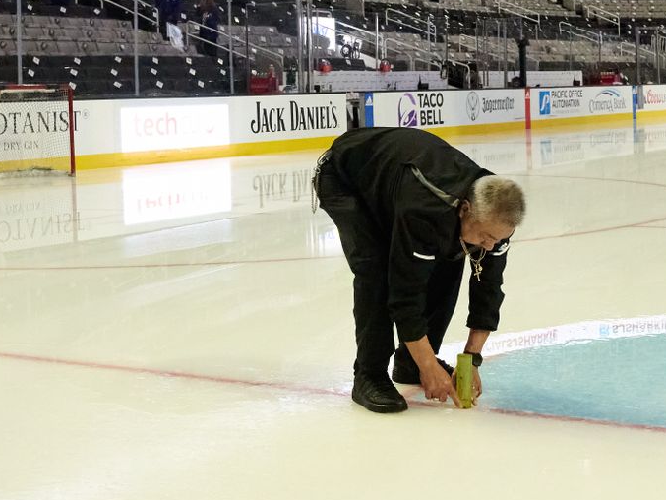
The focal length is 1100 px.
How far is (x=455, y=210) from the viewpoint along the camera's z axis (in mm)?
2966

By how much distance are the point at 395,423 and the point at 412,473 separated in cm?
45

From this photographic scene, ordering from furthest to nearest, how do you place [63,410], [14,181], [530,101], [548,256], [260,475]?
[530,101]
[14,181]
[548,256]
[63,410]
[260,475]

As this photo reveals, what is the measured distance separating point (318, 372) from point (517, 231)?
4.12 m

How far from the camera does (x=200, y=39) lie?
17.0 metres

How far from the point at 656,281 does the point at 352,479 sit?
3.24m

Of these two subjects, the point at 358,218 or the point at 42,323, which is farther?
the point at 42,323

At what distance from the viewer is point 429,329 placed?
3.57 meters

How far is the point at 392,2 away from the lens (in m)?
29.9

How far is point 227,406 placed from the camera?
3513 mm

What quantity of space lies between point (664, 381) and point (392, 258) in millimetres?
1196

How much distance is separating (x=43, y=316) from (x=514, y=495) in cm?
303

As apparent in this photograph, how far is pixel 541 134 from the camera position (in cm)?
2184

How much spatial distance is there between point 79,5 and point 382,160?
15589 mm

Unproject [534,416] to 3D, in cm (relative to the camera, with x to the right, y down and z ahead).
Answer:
(61, 50, 333)

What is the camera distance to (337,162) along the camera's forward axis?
3342 millimetres

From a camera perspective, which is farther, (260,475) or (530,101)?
(530,101)

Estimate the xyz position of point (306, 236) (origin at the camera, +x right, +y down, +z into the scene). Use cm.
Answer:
(-19, -10, 785)

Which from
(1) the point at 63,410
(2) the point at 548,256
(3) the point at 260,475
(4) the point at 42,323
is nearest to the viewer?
(3) the point at 260,475

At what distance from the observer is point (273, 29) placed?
17.6m

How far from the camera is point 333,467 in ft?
9.56

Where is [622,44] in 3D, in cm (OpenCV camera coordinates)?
(716, -508, 2723)

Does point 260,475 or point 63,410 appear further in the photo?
point 63,410
